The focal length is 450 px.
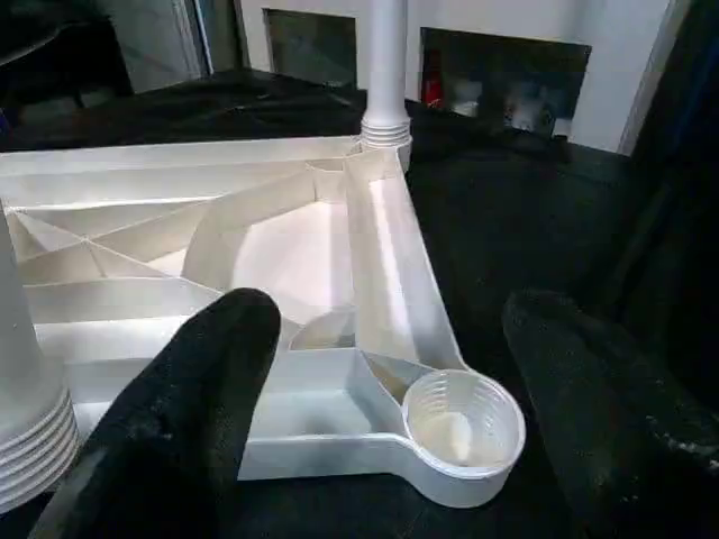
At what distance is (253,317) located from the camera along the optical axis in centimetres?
8.8

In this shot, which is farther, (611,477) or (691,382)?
(691,382)

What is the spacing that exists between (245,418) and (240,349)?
0.043ft

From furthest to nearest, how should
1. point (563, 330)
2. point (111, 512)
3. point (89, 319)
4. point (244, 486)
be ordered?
point (89, 319)
point (244, 486)
point (563, 330)
point (111, 512)

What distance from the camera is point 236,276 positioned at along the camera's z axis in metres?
0.338

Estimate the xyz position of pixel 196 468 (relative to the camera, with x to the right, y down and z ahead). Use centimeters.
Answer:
(-2.5, 2.9, 6.6)

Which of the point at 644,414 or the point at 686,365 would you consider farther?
the point at 686,365

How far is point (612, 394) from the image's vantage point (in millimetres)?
69

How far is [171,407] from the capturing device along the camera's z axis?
65mm

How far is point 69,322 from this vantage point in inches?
11.60

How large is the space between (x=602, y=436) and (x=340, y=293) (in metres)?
0.261

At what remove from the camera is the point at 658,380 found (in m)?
0.069

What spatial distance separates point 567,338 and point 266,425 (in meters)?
0.188

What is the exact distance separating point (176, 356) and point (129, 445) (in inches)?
0.70

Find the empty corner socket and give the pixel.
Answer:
[463,422]

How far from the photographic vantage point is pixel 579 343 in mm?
78

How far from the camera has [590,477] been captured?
7.2 centimetres

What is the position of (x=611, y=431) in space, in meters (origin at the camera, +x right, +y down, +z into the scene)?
(0.038, 0.024, 0.068)
